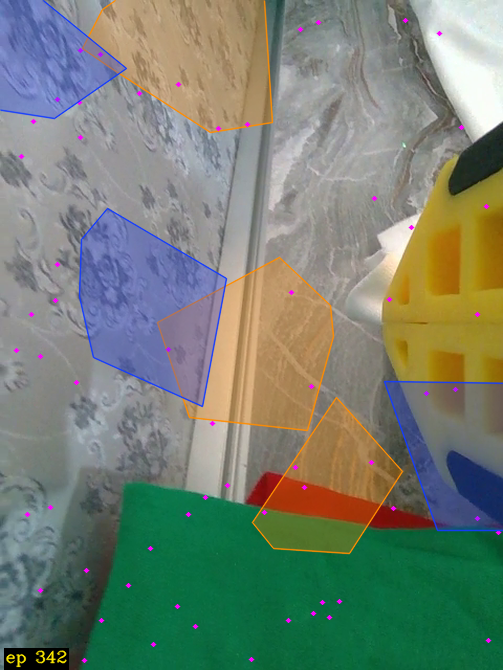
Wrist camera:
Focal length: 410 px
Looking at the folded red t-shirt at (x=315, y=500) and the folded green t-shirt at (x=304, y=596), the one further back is the folded red t-shirt.
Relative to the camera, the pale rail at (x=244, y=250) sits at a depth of 31 centimeters.
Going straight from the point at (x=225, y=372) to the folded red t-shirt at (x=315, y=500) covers 10 centimeters.
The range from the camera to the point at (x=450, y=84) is 31 centimeters.
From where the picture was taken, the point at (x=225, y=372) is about 26 centimeters away.
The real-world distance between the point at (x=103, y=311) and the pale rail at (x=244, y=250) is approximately 16 centimeters.
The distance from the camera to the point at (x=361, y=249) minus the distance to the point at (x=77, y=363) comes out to 11 centimeters.
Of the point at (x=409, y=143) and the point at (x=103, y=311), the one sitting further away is the point at (x=409, y=143).
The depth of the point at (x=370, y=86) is 34 centimeters.
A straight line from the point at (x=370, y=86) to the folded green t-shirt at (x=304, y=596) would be 37 centimeters long.
